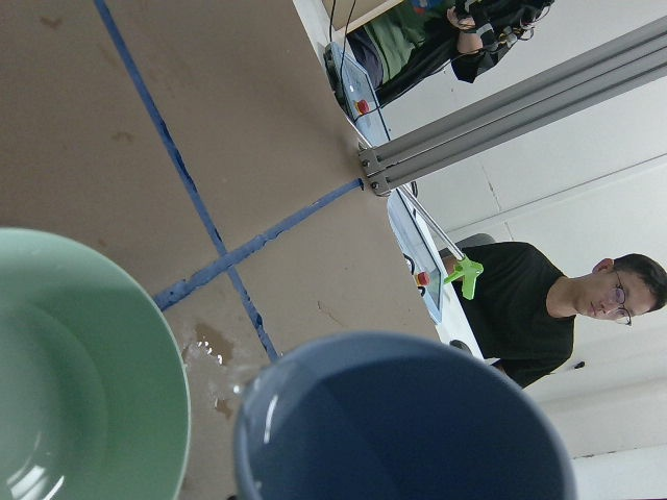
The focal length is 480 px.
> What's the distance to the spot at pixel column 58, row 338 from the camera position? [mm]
196
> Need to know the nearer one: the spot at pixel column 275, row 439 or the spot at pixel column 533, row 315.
spot at pixel column 275, row 439
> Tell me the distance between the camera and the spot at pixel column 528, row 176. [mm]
2390
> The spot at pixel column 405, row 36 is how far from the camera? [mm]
1459
